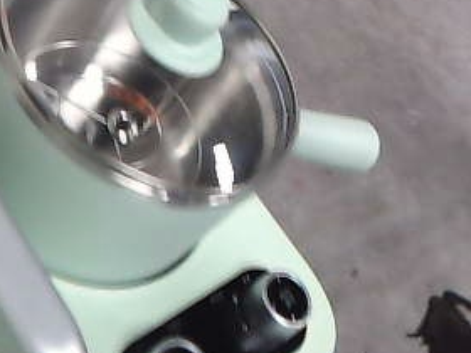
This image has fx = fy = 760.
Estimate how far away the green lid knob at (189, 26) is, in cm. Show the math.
Real size ~ 4.4 cm
Opposite edges: (148, 52), (229, 2)
Size in pixels = sqrt((229 - 148)**2 + (52 - 2)**2) = 95 px
Distance from the camera = focal length * real size / size in pixels = 760 * 4.4 / 95 = 35.2 cm
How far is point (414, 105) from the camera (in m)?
0.73
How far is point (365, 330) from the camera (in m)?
0.53
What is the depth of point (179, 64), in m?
0.34
